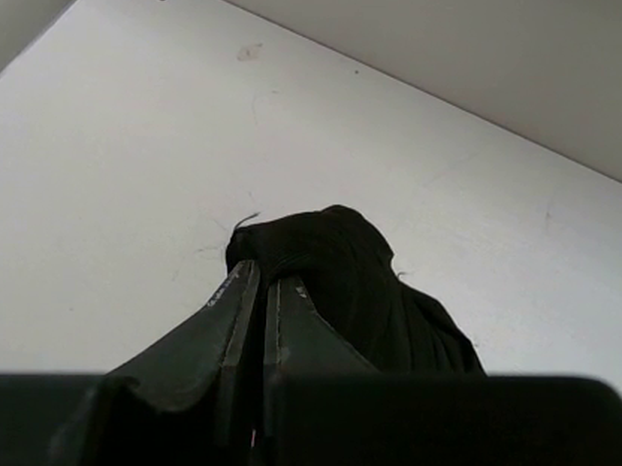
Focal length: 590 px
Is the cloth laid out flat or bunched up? The cloth is bunched up.
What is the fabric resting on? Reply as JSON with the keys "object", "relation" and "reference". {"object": "black fabric", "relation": "on", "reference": "white surface"}
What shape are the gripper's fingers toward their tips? Tapered, narrowing toward the tips
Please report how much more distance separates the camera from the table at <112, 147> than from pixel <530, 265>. ~12.1 cm
